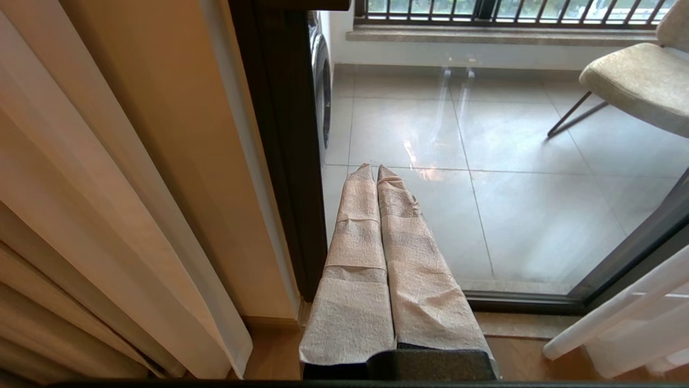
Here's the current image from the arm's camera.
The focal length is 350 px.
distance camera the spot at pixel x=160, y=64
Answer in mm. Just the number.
479
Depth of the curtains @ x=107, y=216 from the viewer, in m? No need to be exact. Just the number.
0.53
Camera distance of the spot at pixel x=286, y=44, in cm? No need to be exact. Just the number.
54
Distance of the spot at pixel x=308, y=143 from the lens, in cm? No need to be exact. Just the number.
70
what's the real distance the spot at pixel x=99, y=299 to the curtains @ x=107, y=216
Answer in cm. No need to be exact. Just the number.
33
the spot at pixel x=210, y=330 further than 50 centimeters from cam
Yes
